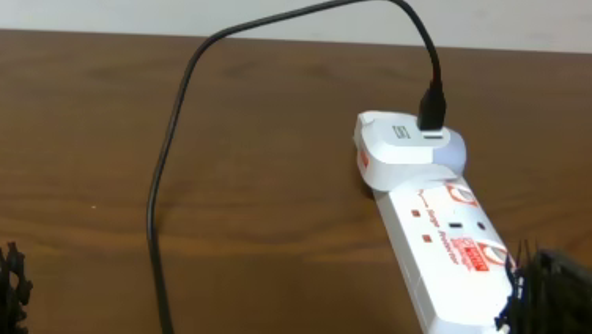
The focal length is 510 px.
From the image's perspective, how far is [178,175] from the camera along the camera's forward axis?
0.379 metres

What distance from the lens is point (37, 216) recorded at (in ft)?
1.082

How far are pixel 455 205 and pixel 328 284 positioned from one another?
95mm

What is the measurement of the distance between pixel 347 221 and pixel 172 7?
356 mm

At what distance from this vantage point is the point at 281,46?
582 mm

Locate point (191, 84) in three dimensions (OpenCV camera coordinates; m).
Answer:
(-0.104, -0.082, 0.495)

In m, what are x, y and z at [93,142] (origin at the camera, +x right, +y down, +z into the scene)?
(-0.164, -0.020, 0.402)

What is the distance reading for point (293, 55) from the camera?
1.852 ft

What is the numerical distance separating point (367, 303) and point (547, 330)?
218 millimetres

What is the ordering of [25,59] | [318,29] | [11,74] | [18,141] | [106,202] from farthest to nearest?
1. [318,29]
2. [25,59]
3. [11,74]
4. [18,141]
5. [106,202]

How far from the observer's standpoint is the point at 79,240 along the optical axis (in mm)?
317

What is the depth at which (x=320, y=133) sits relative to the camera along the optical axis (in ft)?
1.450

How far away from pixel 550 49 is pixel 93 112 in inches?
21.41

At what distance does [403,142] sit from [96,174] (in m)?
0.223

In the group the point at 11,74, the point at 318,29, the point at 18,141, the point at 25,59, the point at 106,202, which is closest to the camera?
the point at 106,202

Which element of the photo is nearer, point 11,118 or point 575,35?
point 11,118

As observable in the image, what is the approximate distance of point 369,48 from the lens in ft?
1.957

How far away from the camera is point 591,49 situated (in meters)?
0.653

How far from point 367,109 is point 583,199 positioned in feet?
0.609

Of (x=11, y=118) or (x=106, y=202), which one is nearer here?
(x=106, y=202)

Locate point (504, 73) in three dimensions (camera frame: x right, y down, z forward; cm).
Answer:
(22.7, -10.4, 57.1)

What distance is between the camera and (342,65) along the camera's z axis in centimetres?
55.5

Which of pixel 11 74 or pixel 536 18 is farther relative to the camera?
pixel 536 18
